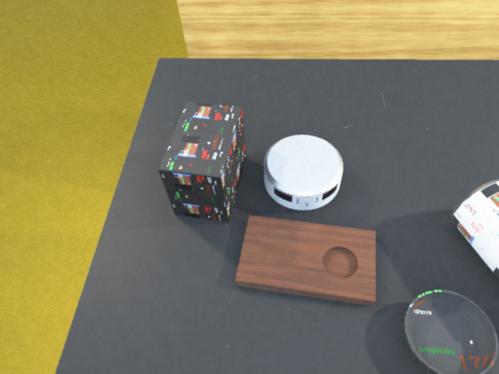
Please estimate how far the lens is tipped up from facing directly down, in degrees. 36°
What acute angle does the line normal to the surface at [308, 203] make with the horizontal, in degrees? 0°
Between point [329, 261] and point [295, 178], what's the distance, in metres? 0.090 m
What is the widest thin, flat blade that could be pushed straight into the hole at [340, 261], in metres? 0.033 m
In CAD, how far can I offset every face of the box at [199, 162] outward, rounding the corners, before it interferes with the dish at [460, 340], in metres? 0.191 m
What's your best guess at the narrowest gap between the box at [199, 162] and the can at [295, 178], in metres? 0.027 m
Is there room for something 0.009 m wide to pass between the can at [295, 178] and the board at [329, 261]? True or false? true
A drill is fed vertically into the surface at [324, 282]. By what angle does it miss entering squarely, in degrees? 0°
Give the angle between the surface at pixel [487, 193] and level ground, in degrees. 24°
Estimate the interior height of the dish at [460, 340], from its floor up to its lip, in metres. 0.016 m
